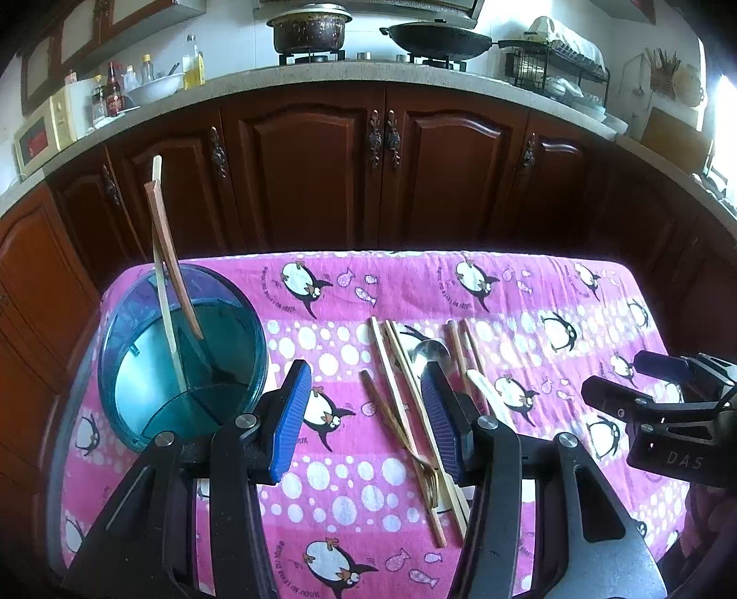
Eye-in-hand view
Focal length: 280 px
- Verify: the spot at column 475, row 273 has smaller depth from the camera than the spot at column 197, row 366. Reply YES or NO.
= NO
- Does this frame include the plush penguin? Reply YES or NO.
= NO
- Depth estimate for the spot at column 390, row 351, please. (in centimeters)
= 29
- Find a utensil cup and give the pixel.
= column 184, row 355
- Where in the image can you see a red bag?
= red bag not found
